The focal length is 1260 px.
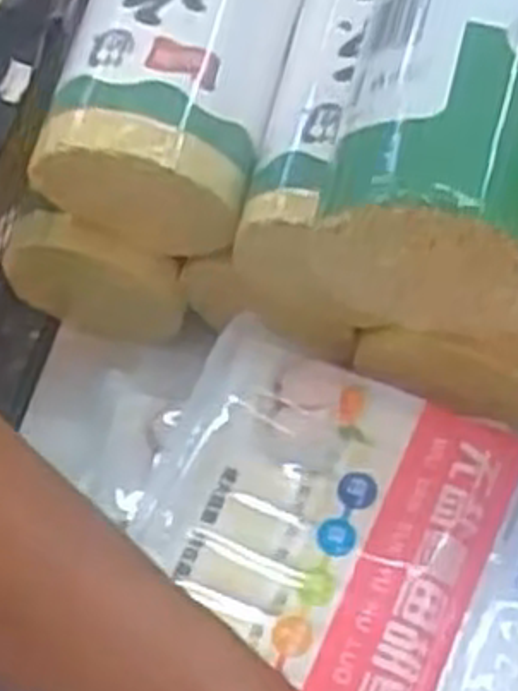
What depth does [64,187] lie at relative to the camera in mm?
523

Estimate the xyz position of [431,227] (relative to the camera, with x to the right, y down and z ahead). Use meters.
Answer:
(0.055, -0.038, 0.403)

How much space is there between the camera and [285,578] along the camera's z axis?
0.50m

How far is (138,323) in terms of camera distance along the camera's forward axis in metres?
0.59

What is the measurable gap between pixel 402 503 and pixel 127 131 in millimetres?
184

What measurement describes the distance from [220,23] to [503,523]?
0.23 meters

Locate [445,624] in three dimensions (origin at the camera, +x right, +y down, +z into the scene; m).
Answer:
(0.074, 0.111, 0.495)

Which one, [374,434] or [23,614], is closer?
[23,614]

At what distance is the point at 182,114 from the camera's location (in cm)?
50.4

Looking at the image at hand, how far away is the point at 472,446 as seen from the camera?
525 mm

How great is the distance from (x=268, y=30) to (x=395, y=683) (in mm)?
272

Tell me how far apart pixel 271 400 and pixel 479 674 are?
14.0 cm

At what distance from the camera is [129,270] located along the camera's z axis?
1.854 ft

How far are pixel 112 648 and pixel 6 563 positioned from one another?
0.115 ft

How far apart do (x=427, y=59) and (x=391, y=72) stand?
1.3 cm

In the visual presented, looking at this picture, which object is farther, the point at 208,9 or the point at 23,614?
the point at 208,9

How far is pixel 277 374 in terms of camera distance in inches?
20.98

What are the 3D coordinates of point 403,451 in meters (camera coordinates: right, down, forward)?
(0.060, 0.044, 0.521)

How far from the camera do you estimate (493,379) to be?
53.5 cm

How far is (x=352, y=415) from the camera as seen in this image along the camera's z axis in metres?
0.53
